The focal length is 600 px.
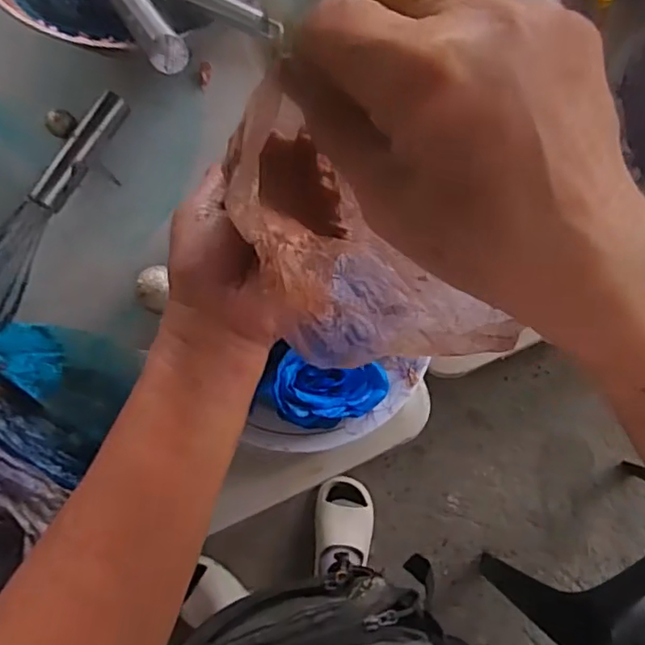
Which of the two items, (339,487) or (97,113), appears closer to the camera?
(97,113)

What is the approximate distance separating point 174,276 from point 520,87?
0.748ft

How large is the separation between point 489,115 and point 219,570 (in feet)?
3.995

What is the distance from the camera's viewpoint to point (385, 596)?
1.468ft

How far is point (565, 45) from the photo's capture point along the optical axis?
0.154 m

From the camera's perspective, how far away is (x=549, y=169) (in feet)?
0.490

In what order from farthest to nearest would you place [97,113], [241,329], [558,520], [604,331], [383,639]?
[558,520] → [97,113] → [383,639] → [241,329] → [604,331]

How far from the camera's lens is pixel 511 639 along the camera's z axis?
3.874 feet

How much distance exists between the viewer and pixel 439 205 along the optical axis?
0.529 feet

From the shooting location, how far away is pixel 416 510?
1210 millimetres

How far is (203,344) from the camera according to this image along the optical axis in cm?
32.2

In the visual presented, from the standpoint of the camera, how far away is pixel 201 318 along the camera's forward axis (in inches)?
12.78

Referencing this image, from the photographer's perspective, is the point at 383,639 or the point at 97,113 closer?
the point at 383,639

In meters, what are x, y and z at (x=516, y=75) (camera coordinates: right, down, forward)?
(0.048, -0.059, 0.143)

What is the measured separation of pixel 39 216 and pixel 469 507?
999mm

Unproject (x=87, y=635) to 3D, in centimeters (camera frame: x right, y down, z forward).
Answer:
(-10.1, 13.9, 27.3)

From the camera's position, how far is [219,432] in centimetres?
32.0

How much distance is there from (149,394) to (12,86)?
0.400m

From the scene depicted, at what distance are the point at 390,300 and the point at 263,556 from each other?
42.25 inches

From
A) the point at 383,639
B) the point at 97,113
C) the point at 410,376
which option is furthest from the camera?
the point at 97,113

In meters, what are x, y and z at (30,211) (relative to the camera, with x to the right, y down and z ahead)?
(-0.233, -0.088, 0.542)

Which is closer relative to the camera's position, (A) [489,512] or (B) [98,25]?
(B) [98,25]

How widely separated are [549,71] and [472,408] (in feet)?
3.653
